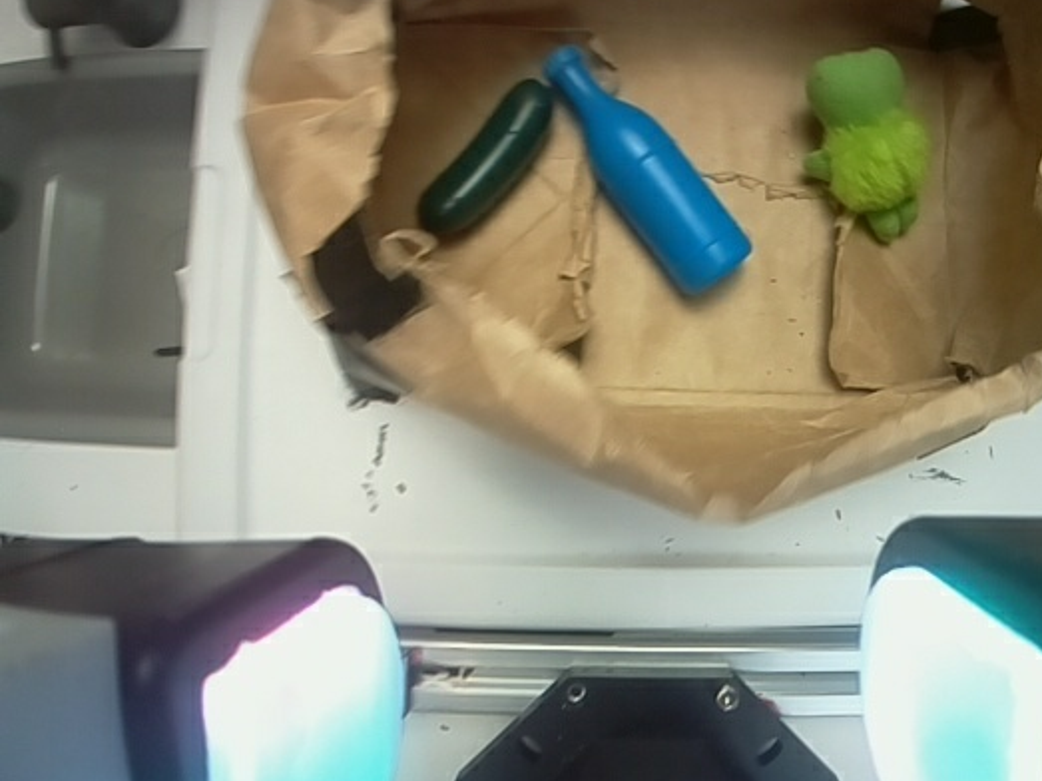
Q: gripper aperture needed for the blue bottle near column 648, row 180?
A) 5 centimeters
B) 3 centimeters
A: B
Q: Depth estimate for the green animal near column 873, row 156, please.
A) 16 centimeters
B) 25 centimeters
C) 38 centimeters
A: B
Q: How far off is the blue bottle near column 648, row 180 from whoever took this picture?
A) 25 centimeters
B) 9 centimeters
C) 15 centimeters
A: A
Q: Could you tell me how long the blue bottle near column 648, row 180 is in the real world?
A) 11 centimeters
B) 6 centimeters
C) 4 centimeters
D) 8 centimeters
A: A
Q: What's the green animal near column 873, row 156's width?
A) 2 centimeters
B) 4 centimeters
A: B
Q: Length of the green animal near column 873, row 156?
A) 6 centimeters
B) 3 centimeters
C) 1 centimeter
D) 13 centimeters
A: A
